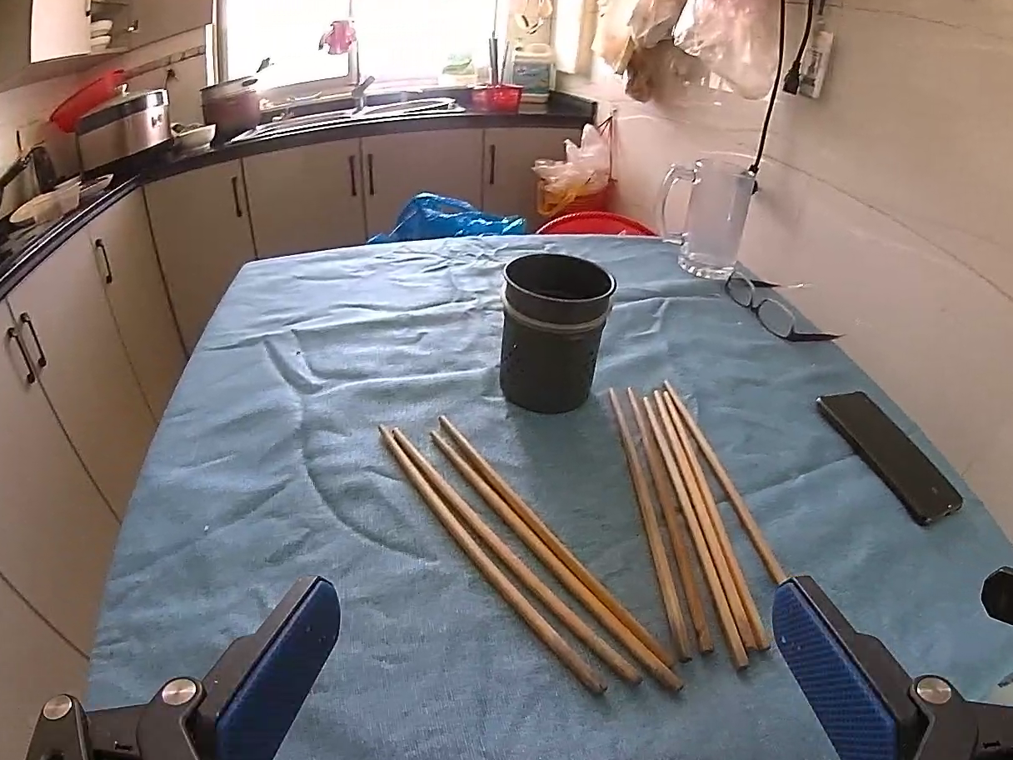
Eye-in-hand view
How wide do my fingers need to spread to hold the dark cylindrical holder?
=> The width of the dark cylindrical holder is 0.070 metres.
How big is the dark cylindrical holder along its longest side?
=> The estimate for the length of the dark cylindrical holder is 0.125 metres.
depth of the dark cylindrical holder
=> The dark cylindrical holder is at a depth of 0.338 metres.
From where the camera stands, is the brown wooden chopstick at [550, 637] or the blue plastic bag closer?
=> Of the brown wooden chopstick at [550, 637] and the blue plastic bag, the camera is closer to the brown wooden chopstick.
